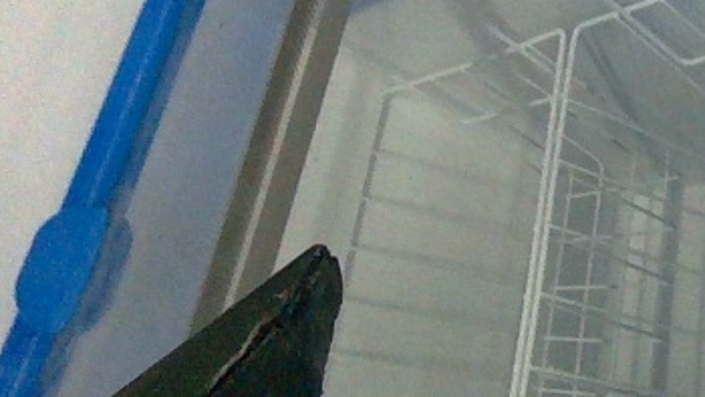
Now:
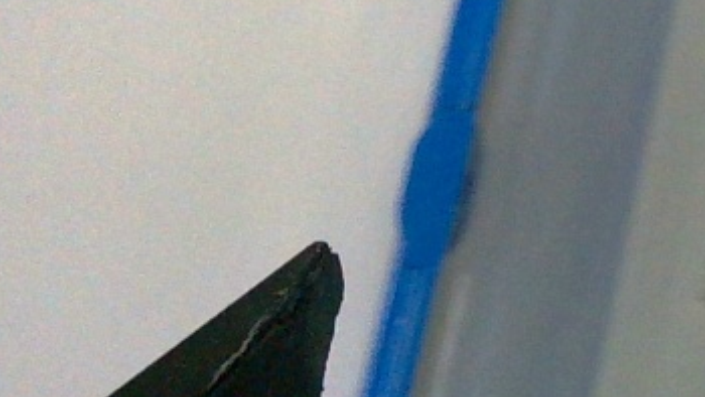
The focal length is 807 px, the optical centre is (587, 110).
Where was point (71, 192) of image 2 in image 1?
out of view
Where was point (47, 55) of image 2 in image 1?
out of view
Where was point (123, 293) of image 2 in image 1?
out of view
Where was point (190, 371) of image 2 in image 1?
on the gripper
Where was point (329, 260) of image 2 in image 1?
on the gripper
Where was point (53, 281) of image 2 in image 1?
out of view
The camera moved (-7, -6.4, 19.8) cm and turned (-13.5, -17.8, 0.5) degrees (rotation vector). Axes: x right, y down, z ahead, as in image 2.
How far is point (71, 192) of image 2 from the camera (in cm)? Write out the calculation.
Same point in image 1: out of view, so can't triangulate
Depth ≈ 36.2 cm
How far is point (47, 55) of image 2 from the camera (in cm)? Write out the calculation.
Same point in image 1: out of view, so can't triangulate
Depth ≈ 36.0 cm
